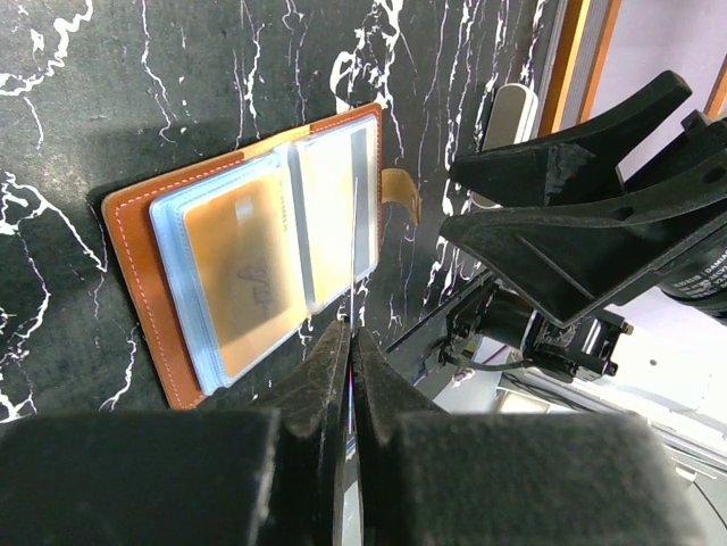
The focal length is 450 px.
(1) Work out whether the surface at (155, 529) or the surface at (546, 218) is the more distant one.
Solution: The surface at (546, 218).
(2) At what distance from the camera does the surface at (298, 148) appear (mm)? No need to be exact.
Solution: Roughly 195 millimetres.
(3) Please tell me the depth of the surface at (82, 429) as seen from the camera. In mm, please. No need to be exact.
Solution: Roughly 33 millimetres.
